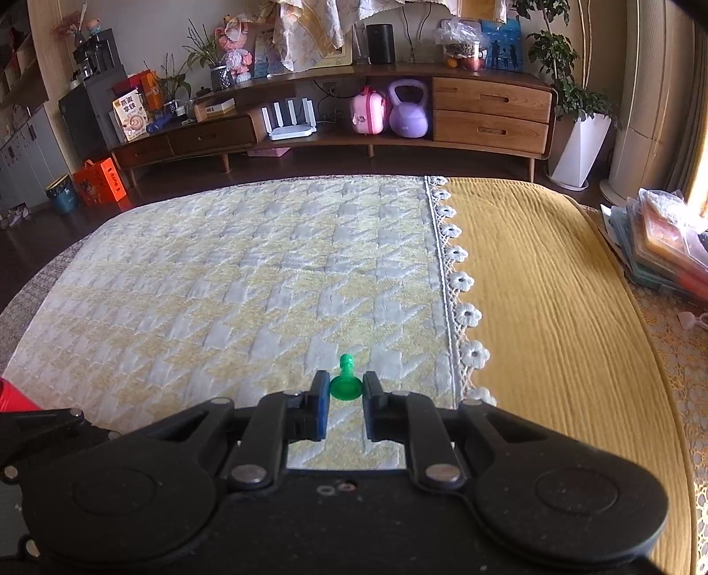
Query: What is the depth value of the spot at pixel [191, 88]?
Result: Around 61.1 in
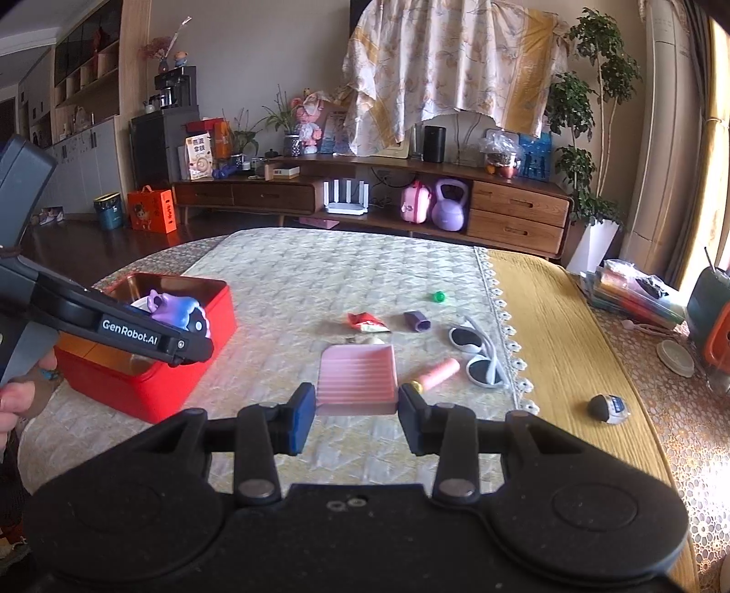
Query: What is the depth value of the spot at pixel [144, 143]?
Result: Around 76.9 in
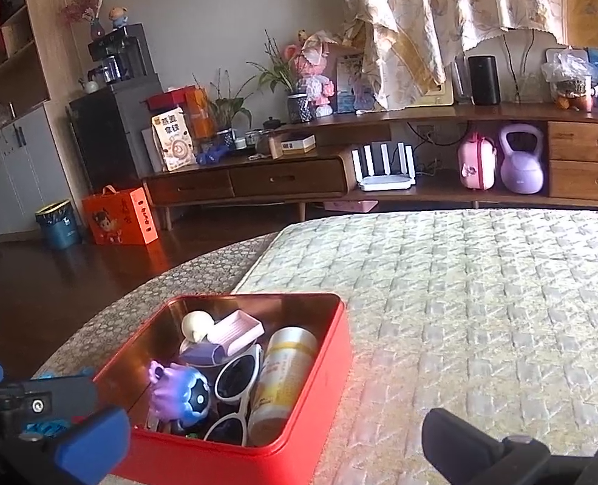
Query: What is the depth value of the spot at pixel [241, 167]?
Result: Around 81.9 in
